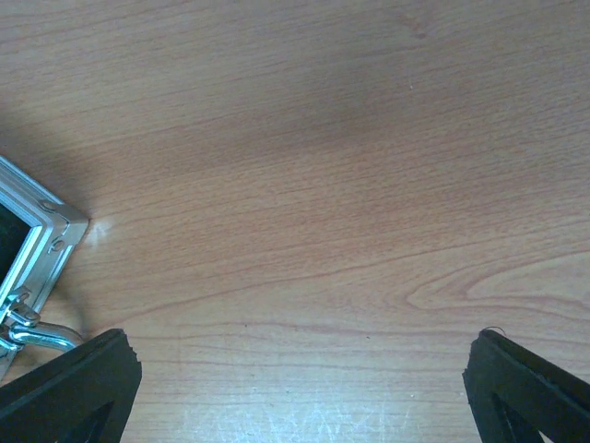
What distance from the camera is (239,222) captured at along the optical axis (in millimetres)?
178

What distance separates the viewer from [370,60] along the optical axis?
164 millimetres

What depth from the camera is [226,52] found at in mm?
174

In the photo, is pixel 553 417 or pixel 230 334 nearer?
pixel 553 417

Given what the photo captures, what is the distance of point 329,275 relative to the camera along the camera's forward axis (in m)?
0.171

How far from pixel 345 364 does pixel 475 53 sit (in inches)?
6.00

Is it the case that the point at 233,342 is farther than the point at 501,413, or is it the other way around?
the point at 233,342

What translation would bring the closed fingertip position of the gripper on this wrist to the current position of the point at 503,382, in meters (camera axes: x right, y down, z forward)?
(0.043, 0.000, -0.020)

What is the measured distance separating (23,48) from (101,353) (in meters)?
0.197

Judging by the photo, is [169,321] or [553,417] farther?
[169,321]

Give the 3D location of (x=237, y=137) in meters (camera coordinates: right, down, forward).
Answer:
(-0.028, -0.041, 0.176)

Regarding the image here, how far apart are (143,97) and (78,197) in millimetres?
64

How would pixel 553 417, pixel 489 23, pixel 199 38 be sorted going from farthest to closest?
pixel 199 38, pixel 489 23, pixel 553 417

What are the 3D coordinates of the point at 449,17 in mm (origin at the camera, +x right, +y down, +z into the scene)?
(68, -90, 157)

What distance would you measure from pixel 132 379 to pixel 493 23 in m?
0.190

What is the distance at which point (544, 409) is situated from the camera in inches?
2.51

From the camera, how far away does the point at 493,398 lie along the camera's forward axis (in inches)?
3.17

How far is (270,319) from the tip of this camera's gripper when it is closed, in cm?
8.4

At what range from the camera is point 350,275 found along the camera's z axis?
6.68 inches

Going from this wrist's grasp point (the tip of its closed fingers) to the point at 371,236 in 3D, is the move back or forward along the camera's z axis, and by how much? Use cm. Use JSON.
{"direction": "forward", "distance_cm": 7.2}

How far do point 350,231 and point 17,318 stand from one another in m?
0.163

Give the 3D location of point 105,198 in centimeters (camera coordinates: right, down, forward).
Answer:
(-10.0, -1.2, 18.9)

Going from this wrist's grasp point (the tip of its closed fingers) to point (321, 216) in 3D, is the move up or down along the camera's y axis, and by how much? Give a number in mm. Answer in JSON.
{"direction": "up", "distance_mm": 36}

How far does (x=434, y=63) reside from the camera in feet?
0.523

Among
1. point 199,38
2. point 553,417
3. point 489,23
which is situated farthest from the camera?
point 199,38

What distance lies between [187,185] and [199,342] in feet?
0.262

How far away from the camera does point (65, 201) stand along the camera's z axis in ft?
0.634
